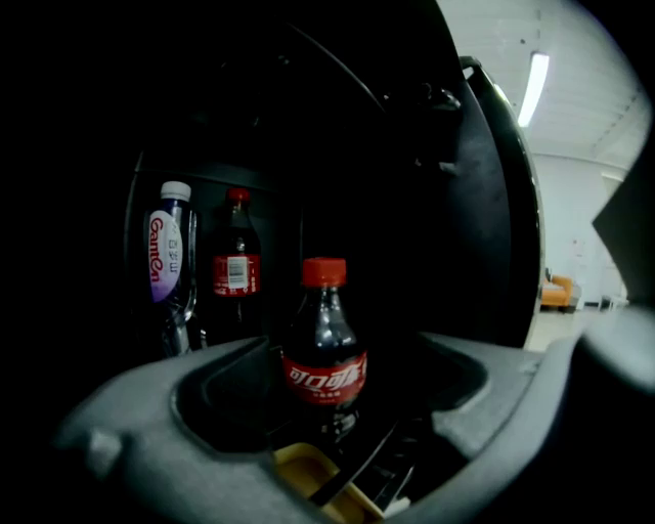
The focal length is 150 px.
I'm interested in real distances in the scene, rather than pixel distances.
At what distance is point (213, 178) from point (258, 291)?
19.7 centimetres

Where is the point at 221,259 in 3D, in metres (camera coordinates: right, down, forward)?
(-0.134, -0.002, 0.163)

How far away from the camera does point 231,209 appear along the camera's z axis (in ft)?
0.60

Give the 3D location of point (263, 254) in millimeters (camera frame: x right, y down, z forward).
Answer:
(-127, -12, 268)

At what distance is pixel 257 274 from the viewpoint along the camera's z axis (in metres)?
0.19

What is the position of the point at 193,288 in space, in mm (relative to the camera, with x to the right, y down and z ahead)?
(-138, 27, 122)

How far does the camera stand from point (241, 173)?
0.743 ft

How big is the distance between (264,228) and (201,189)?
0.411 feet

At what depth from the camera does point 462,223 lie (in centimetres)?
14.3

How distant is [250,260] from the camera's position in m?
0.18

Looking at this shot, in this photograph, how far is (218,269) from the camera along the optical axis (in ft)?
0.53

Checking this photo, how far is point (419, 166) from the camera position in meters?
0.17

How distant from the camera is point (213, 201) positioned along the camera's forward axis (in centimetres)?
19.8

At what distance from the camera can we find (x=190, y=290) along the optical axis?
12.0 cm
